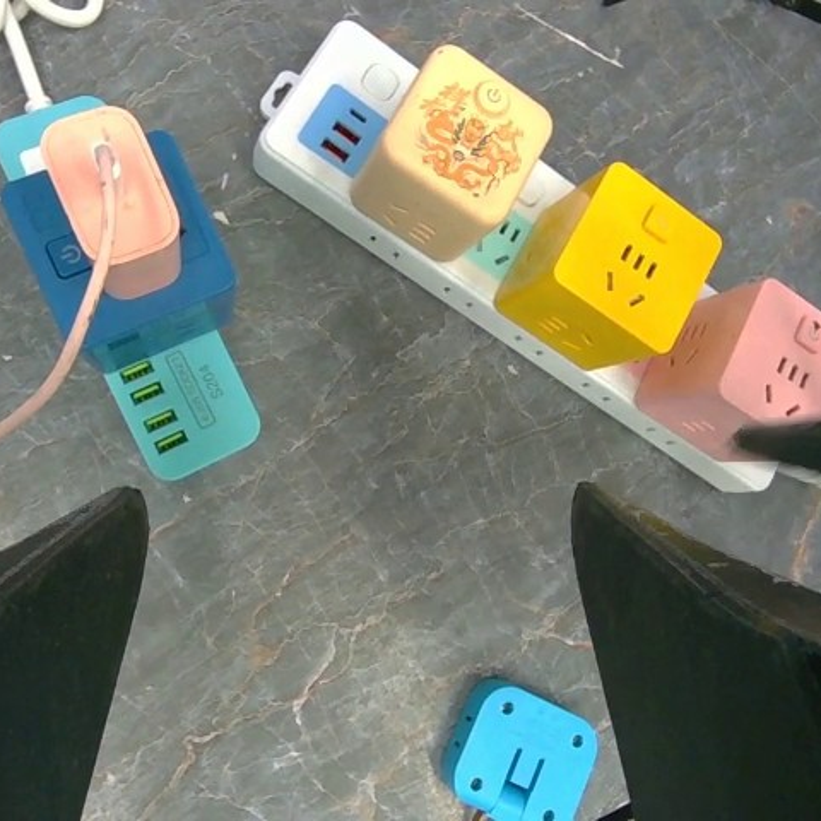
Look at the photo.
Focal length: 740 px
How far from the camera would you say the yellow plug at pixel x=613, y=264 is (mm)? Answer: About 289 mm.
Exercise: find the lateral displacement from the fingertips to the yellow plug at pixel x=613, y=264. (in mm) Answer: Right by 100 mm.
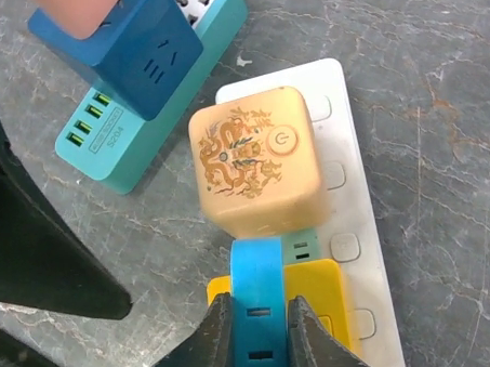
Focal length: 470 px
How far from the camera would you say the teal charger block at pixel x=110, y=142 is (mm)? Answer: About 294 mm.
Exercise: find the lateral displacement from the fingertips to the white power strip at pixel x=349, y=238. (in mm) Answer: Right by 45 mm.
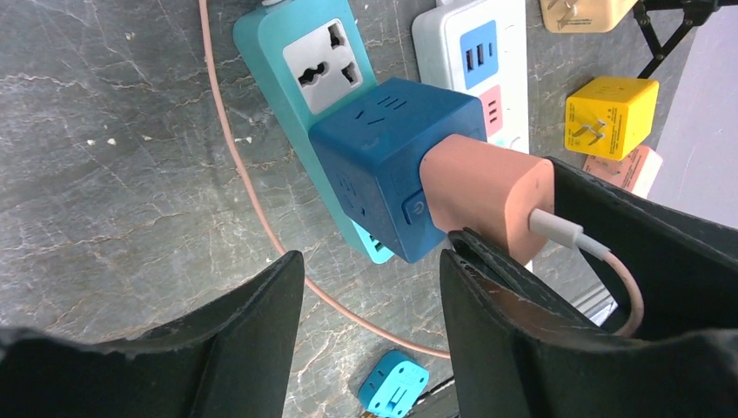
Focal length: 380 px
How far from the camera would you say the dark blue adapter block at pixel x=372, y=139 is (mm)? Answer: About 152 mm.
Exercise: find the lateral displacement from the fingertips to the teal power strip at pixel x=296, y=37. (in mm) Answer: Left by 32 mm.
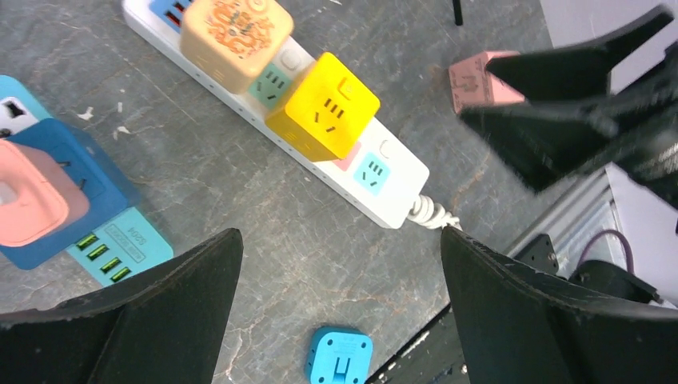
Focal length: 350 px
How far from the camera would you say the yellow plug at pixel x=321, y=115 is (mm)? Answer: About 251 mm.
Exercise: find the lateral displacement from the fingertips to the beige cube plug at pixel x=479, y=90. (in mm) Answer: Right by 158 mm.
